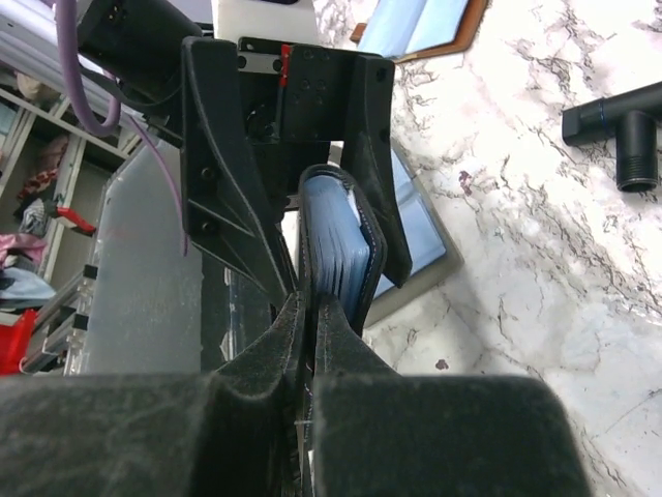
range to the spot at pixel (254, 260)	7.4 inches
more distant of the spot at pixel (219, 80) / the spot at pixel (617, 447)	the spot at pixel (617, 447)
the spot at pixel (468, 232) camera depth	12.3 inches
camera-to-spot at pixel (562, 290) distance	10.0 inches
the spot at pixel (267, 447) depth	2.5 inches
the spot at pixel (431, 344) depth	11.8 inches
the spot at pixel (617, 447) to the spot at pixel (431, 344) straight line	4.8 inches
